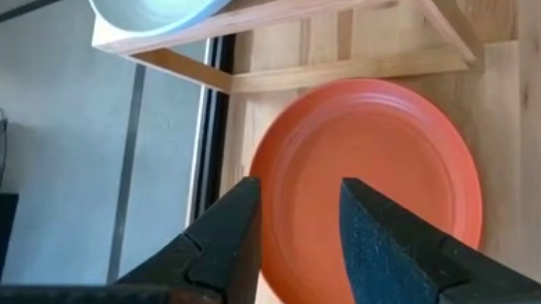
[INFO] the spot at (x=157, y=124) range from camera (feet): 6.1
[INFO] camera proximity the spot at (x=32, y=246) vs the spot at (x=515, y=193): spot at (x=515, y=193)
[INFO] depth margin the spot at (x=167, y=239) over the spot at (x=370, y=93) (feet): 4.5
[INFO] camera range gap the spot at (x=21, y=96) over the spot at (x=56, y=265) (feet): 1.7
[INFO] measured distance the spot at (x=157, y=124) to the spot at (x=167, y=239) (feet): 1.6
